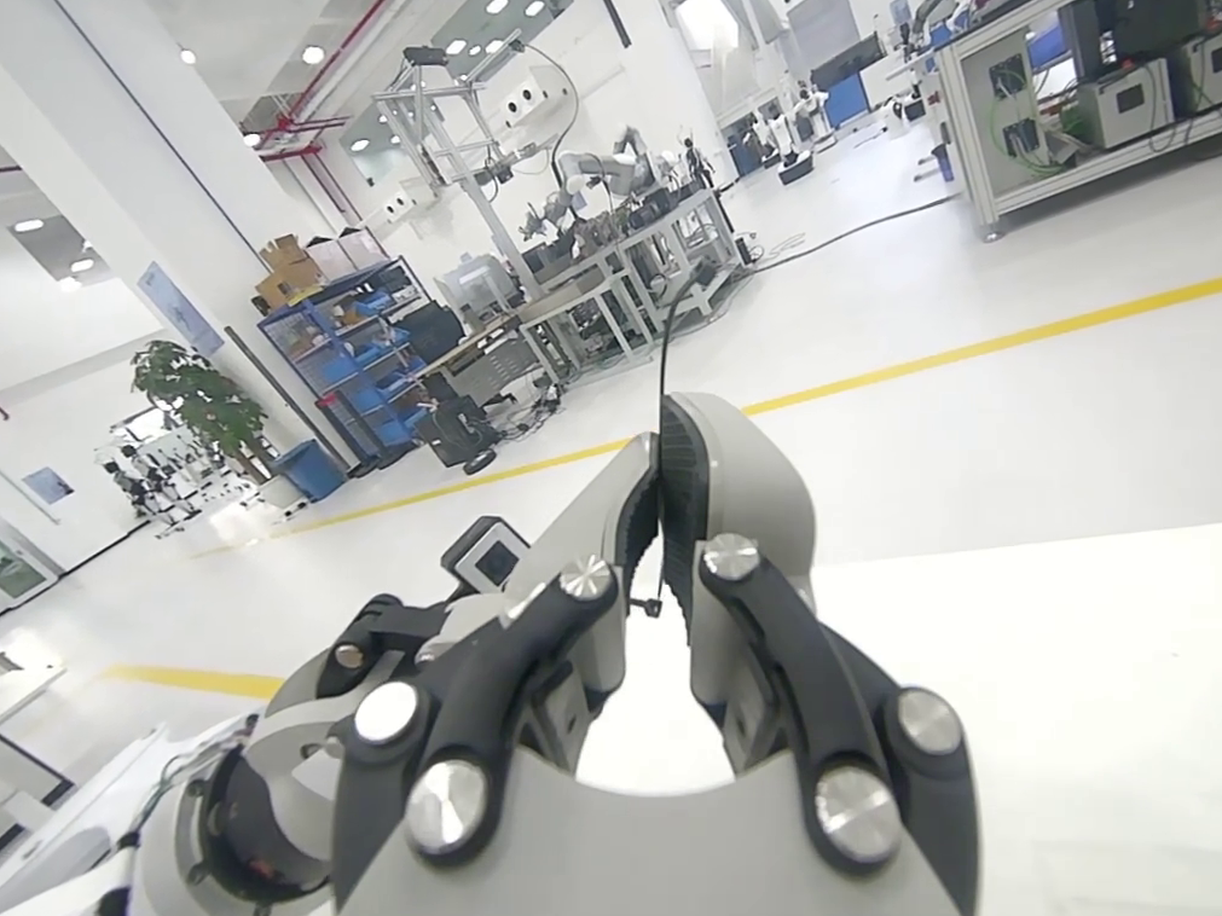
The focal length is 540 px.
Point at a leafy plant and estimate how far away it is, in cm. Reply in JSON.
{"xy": [172, 374], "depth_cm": 452.8}
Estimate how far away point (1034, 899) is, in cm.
25.5
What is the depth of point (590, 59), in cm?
563.7
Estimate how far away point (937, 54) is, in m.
2.43
